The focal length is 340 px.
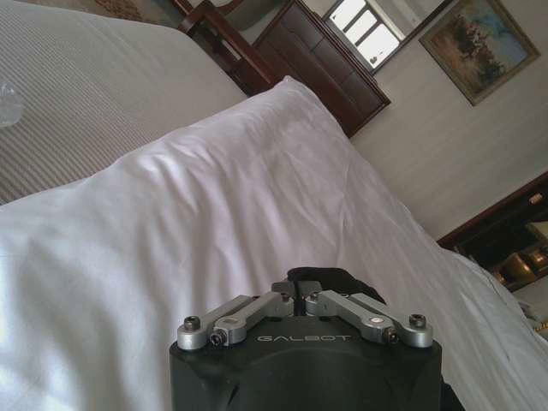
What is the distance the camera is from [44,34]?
68.5cm

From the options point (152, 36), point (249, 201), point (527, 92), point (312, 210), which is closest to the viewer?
point (249, 201)

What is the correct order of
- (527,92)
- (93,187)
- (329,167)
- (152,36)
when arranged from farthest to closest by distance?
(527,92), (152,36), (329,167), (93,187)

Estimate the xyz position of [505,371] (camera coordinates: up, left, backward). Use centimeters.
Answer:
(-46.1, -65.7, -95.4)

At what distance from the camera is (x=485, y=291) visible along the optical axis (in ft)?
4.71

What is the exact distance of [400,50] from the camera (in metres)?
3.03

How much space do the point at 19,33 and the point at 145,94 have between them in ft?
0.83

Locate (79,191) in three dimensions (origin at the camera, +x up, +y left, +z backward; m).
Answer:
(0.016, 0.171, -0.292)

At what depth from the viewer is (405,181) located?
350.9 centimetres

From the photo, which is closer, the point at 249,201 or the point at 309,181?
the point at 249,201

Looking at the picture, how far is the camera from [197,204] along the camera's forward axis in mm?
377

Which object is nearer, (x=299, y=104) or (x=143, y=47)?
(x=143, y=47)

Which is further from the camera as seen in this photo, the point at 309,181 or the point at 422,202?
the point at 422,202

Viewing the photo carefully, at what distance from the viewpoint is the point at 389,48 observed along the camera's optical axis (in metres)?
3.03

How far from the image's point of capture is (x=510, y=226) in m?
3.26

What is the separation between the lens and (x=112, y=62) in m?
0.80

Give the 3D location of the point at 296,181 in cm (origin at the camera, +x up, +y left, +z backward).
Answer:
(5.8, -4.3, -68.3)

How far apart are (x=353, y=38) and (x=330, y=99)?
26.80 inches

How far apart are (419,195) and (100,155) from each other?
3.48 metres

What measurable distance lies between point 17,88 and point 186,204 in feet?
1.36

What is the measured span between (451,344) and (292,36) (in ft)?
8.69

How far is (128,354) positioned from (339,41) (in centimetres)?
296.3

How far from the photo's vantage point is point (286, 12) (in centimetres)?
268.1
